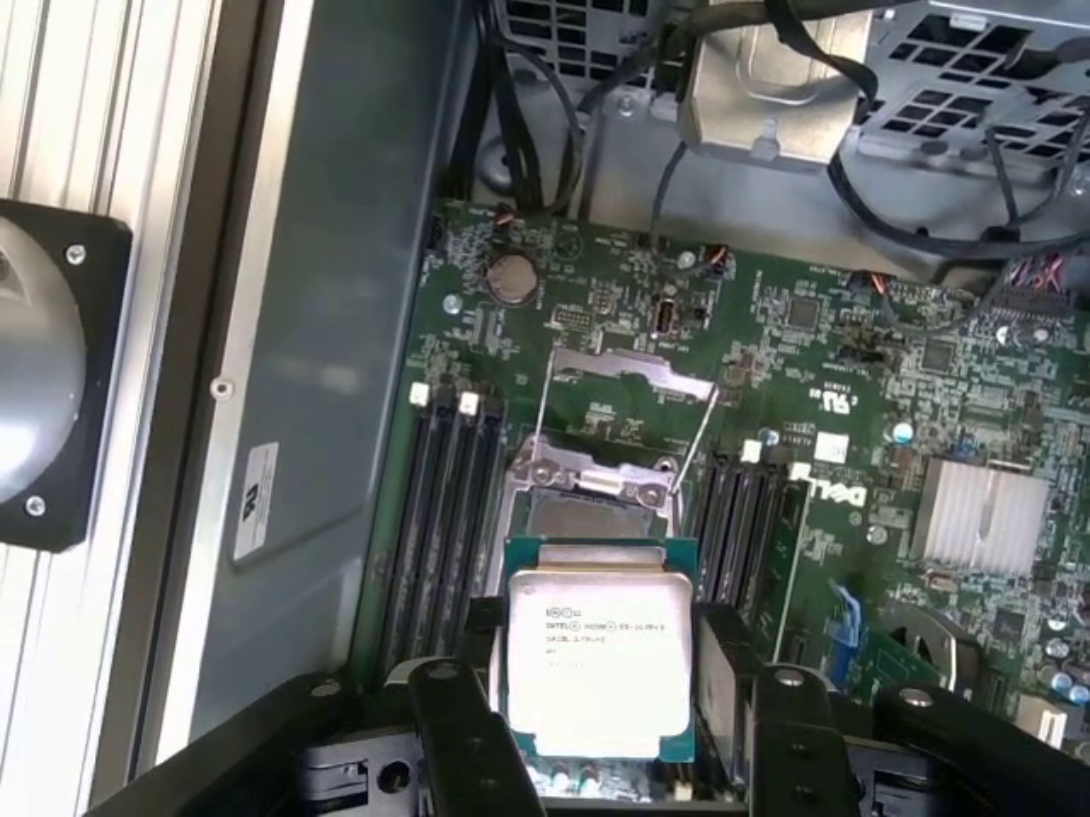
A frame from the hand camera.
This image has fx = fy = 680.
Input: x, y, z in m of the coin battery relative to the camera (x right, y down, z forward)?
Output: (-0.013, -0.057, 0.280)
